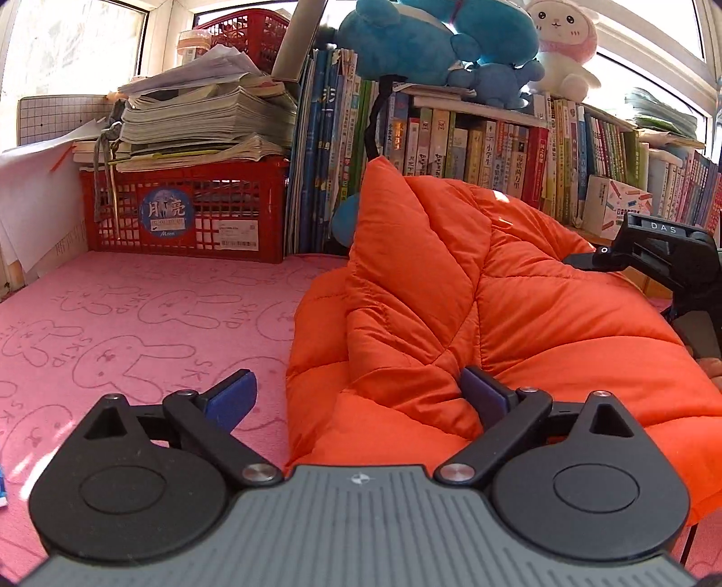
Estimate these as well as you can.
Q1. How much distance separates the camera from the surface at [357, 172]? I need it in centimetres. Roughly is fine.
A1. It's 42 cm away.

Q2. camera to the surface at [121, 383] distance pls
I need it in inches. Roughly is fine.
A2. Estimated at 8 in.

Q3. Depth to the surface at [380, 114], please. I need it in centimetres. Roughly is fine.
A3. The surface at [380, 114] sits about 40 cm away.

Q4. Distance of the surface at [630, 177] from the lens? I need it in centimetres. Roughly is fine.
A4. About 44 cm from the camera.

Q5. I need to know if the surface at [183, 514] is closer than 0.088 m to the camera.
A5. yes

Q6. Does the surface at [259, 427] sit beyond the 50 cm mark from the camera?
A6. no

